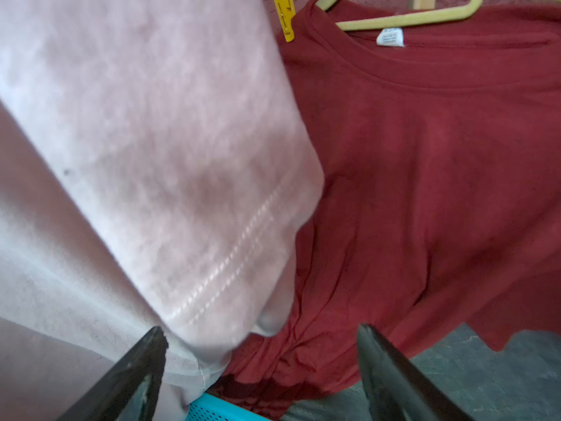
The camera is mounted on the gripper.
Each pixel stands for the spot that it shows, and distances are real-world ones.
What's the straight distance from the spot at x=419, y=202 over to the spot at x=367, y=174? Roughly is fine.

7 cm.

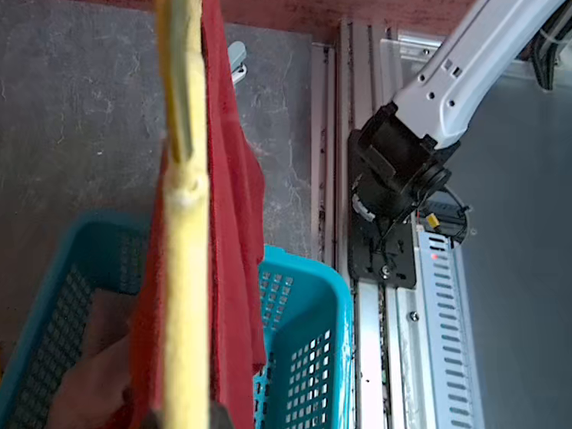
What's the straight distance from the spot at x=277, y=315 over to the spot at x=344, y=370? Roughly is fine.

10 cm.

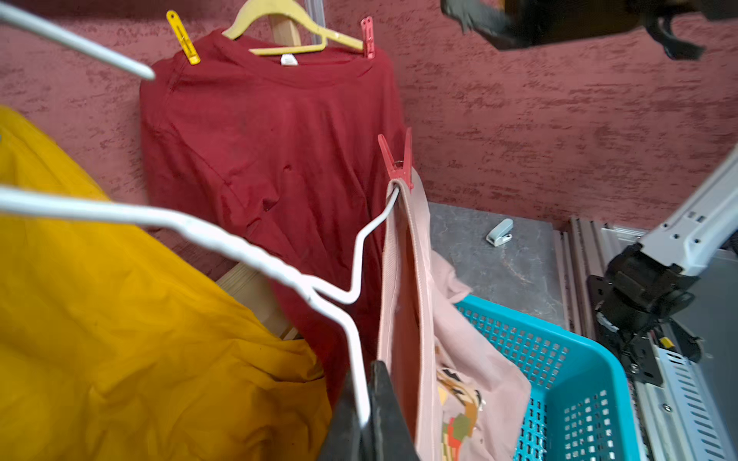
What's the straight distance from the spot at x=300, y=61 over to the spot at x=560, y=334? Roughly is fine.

55 cm.

